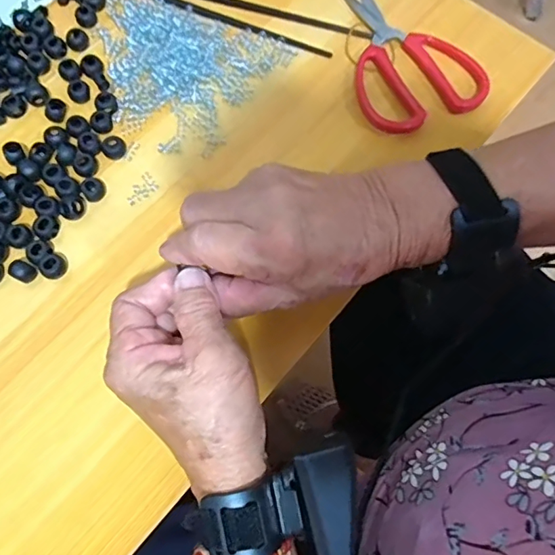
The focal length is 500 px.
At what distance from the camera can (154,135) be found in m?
0.391

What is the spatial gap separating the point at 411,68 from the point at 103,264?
304mm

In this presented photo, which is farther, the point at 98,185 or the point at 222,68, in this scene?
the point at 222,68

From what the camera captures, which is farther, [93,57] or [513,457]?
[93,57]

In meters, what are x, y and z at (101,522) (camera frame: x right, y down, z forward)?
(-0.111, 0.154, 0.302)

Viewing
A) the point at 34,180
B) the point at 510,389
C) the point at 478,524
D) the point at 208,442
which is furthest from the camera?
the point at 510,389

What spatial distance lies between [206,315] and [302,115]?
218 millimetres

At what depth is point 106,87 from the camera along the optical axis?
0.400 m

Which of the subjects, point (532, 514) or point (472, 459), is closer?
point (532, 514)

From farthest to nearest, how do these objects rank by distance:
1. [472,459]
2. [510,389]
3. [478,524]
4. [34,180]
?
[510,389] > [34,180] > [472,459] > [478,524]

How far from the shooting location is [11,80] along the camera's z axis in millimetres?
393

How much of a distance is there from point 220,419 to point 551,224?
0.683 feet

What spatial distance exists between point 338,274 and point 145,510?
0.191 m

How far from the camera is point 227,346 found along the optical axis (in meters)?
0.258

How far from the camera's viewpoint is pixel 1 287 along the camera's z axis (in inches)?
13.63

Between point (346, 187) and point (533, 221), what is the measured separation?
0.102m

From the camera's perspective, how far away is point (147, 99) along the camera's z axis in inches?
15.71

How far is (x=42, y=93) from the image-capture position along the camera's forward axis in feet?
1.273

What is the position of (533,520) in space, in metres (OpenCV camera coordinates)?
(0.128, 0.122, 0.255)

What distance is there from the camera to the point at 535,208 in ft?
0.908

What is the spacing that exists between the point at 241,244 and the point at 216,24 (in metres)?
0.267

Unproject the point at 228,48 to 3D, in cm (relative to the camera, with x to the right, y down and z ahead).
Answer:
(-4.2, -19.2, 42.3)

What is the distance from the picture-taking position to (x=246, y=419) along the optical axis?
0.257 m
